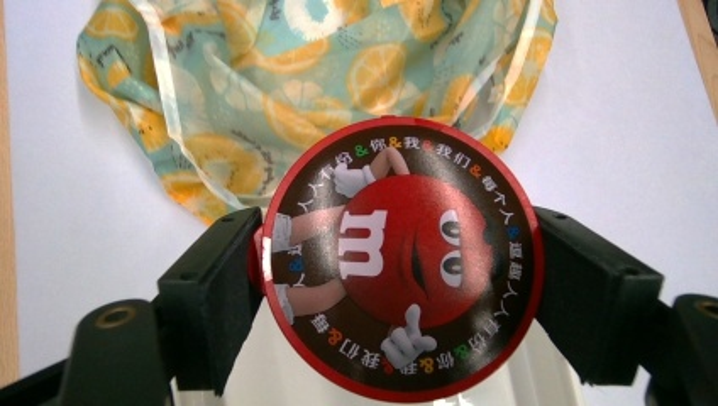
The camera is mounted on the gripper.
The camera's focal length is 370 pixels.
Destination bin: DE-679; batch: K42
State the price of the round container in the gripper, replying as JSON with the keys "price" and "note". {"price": null, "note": "The price can't be told from the photo."}
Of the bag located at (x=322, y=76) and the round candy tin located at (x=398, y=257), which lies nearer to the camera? It looks like the round candy tin is nearer.
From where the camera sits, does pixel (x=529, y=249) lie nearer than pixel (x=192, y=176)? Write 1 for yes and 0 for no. 1
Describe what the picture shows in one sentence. Seen from above, black gripper jaws hold a round red-rimmed container decorated with a red M&M's character and Chinese text, over a white surface with a pale tray and a crumpled teal fabric item printed with yellow citrus slices.
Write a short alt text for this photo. A black gripper holds a round red container with a cartoon candy character on top, near a citrus-print fabric item.
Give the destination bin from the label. The destination bin is DE-679.
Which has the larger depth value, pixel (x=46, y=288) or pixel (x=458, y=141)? The farther one is pixel (x=46, y=288).
